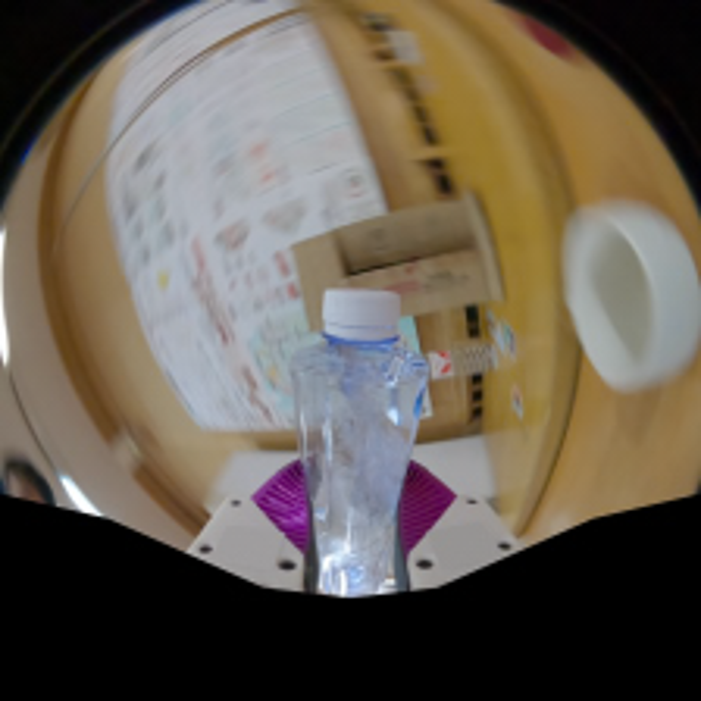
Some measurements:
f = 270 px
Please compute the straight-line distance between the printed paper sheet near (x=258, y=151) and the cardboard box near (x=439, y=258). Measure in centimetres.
About 62.2 cm.
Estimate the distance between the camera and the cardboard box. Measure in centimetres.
About 49.3 cm.
